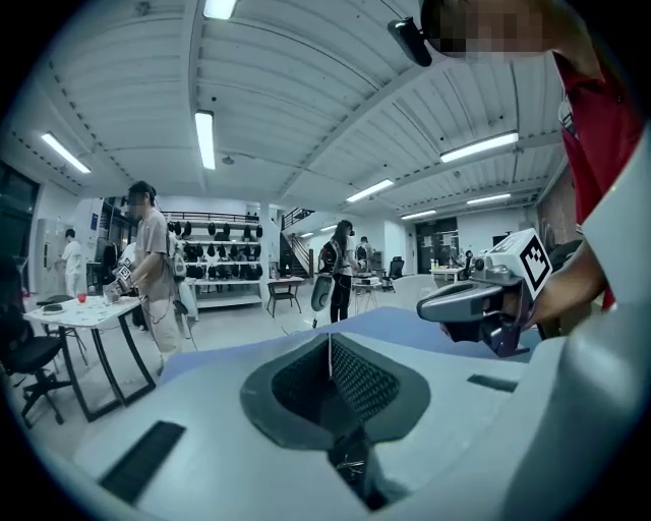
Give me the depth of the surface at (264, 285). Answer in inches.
It's about 133.0 in away.
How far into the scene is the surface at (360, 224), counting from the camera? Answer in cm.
It's about 545.4 cm away.
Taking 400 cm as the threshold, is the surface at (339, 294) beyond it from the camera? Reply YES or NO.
NO
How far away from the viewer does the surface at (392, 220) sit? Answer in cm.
Looks like 500.3 cm.
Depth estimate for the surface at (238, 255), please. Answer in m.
Estimated at 3.050 m.
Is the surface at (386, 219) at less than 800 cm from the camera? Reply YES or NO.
YES
